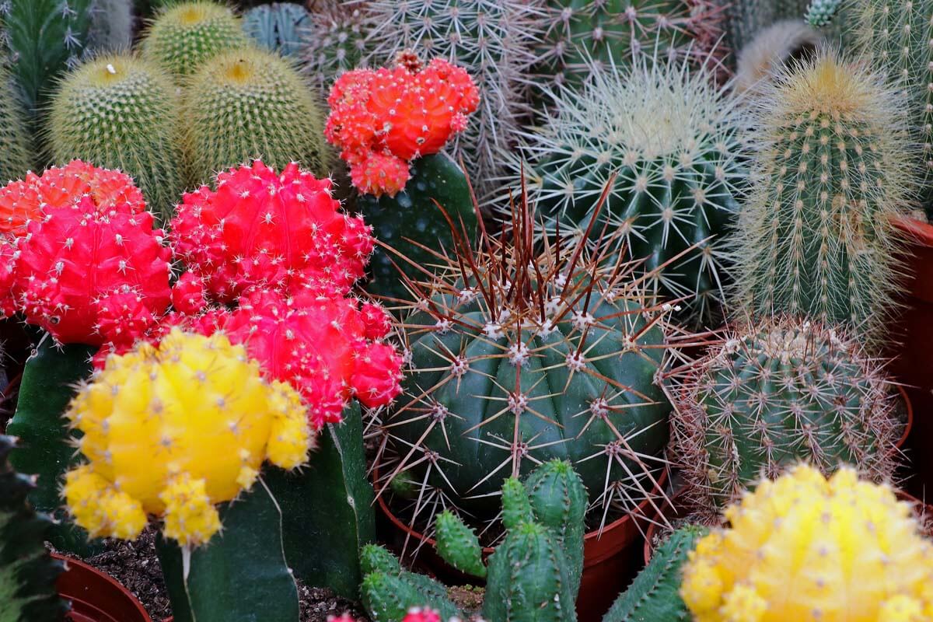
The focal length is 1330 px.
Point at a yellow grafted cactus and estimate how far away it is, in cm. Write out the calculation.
Pixel: (178, 435)
Endpoints: (64, 491), (288, 385)
Size in pixels = √((288 − 64)² + (491 − 385)²) = 248 px
Actual size ≈ 4.8 cm
Distance = focal length × actual size / size in pixels = 1330 × 4.8 / 248 = 25.7 cm
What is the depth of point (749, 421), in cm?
33.1
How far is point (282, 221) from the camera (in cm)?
32.7
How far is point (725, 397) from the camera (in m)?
0.336
